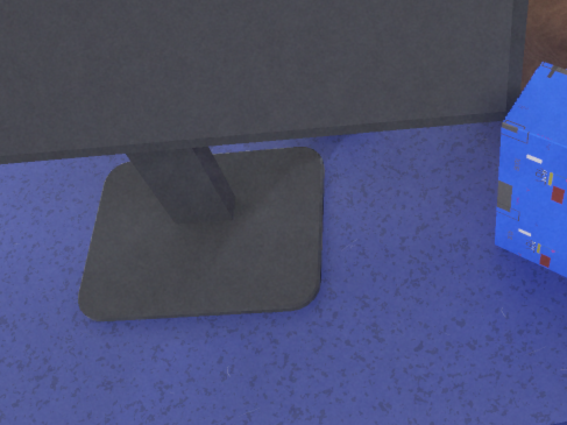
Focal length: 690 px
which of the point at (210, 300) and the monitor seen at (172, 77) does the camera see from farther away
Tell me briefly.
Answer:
It's the point at (210, 300).
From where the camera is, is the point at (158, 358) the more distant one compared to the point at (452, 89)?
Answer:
Yep.
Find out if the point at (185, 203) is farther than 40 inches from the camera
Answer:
Nope.
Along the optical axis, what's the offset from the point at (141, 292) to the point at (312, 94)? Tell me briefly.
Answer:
Something like -5.9 inches.
